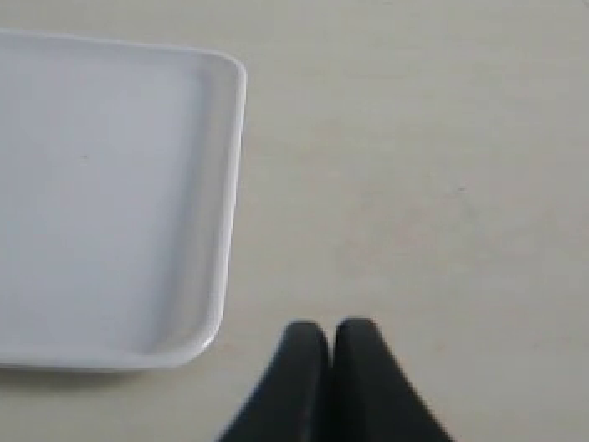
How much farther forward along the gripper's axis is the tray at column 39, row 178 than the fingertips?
Still 11.0 inches.
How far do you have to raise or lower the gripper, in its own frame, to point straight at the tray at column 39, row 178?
It's 3.1 inches down in the gripper's frame.
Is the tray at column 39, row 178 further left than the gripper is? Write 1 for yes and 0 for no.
1
